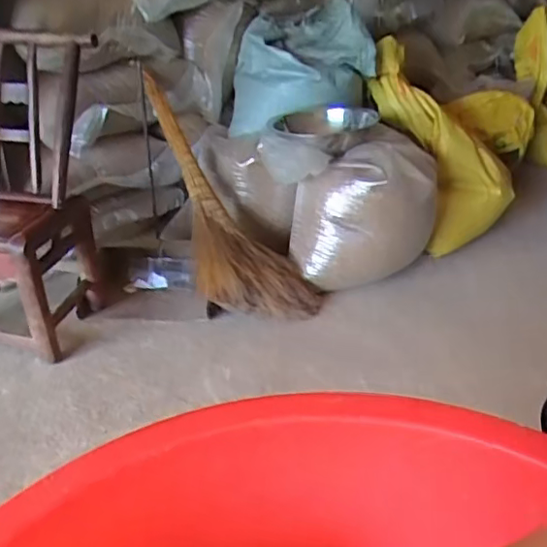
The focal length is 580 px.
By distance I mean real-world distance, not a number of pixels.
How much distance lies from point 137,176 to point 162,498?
132.5 centimetres

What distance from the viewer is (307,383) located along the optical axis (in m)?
1.293

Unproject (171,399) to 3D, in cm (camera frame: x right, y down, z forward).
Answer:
(-20.1, 24.7, 114.6)

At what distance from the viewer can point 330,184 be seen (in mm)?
1432

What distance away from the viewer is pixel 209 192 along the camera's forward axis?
1497mm

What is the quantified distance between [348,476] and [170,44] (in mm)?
1395

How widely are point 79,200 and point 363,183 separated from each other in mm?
647

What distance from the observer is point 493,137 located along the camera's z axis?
84.67 inches

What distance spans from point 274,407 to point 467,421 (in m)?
0.140

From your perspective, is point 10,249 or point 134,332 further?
point 134,332

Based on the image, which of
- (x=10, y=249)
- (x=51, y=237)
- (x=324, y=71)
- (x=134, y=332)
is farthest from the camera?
(x=324, y=71)

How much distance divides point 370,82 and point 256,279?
2.402 feet

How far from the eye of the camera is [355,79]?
1644mm

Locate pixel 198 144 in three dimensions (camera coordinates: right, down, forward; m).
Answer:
(-0.213, -0.366, 1.650)

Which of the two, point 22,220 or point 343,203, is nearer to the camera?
point 22,220

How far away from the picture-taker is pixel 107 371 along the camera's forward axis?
123.2 centimetres

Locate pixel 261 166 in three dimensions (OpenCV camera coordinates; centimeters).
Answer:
(-3.0, -26.8, 145.8)

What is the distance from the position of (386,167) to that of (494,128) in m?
0.966

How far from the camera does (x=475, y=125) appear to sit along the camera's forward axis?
7.055 ft

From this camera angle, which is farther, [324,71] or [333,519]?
[324,71]

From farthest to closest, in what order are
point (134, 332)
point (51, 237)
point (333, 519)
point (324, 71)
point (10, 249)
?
point (324, 71) > point (134, 332) > point (51, 237) > point (10, 249) > point (333, 519)

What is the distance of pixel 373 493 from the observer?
429mm

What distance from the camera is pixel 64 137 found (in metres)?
1.212
